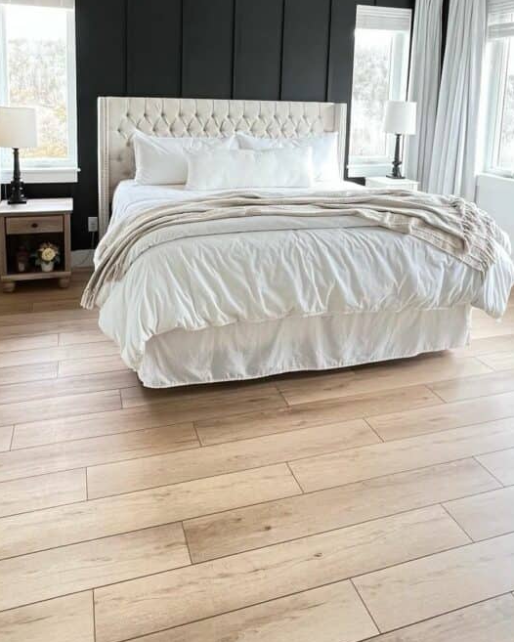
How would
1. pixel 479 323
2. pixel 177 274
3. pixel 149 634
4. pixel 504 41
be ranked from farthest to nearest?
pixel 504 41, pixel 479 323, pixel 177 274, pixel 149 634

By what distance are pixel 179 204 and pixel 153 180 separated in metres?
1.55

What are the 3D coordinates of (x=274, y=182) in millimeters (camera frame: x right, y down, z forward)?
(125, -1025, 4866)

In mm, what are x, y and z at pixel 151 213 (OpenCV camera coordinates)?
(-528, -540, 3299)

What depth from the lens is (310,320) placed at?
3.38 m

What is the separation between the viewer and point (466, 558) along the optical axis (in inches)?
83.8

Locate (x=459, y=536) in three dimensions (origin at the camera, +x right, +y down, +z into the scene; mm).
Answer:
(681, 726, 2232)

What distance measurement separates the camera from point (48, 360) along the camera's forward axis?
11.8 ft

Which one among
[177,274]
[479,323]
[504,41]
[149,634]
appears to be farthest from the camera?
[504,41]

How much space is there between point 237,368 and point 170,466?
2.63 ft

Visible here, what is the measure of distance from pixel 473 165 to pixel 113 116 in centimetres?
310

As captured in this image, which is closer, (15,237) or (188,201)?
(188,201)

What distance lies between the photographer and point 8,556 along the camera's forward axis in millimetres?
2050

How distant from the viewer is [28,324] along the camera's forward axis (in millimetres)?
4116

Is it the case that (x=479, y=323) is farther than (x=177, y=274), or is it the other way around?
(x=479, y=323)

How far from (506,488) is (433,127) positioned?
4491mm

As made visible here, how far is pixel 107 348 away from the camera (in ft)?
12.4

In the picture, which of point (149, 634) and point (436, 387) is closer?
point (149, 634)

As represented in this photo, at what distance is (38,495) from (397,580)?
1272 mm

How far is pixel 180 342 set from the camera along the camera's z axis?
123 inches

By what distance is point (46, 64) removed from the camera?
16.6 ft

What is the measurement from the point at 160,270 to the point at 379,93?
4006mm

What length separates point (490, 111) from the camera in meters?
5.76
